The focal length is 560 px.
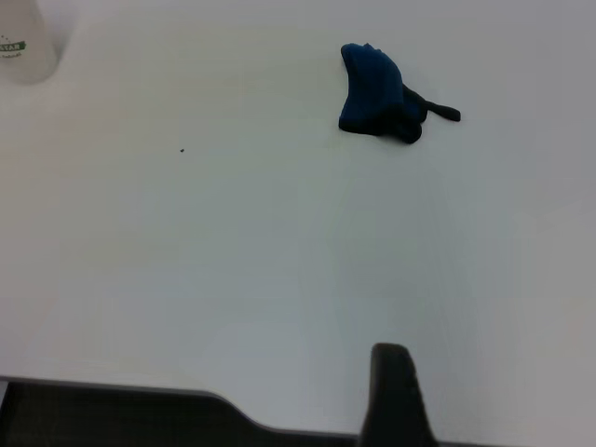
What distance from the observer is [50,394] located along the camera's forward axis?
487 millimetres

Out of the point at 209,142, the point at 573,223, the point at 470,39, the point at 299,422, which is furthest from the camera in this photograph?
the point at 470,39

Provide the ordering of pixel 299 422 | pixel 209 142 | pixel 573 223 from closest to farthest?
pixel 299 422 → pixel 573 223 → pixel 209 142

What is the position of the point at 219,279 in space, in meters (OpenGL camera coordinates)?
(-0.067, -0.047, -0.514)

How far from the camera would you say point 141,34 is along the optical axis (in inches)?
26.75

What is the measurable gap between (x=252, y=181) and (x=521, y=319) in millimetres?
278

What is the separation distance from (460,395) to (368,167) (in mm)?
233

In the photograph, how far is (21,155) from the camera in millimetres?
598

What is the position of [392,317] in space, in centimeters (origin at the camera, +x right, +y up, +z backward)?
(8.5, -7.6, -48.7)

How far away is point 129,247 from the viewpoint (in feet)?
1.761

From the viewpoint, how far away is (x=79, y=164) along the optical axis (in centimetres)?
58.8

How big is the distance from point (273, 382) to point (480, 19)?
479 millimetres

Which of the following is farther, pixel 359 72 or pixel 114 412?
pixel 359 72

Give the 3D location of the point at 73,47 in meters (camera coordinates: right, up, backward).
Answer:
(-0.260, 0.215, -0.676)

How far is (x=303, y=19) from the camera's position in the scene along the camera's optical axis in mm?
679

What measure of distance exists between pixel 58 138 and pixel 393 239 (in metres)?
0.368

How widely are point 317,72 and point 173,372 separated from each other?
0.358 m

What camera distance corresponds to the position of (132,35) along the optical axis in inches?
26.75

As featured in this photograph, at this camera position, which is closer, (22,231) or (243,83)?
(22,231)

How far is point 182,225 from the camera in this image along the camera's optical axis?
54.5 centimetres

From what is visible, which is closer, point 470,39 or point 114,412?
point 114,412

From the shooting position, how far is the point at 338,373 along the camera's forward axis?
46.5 centimetres

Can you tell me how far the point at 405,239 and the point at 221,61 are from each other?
0.302m
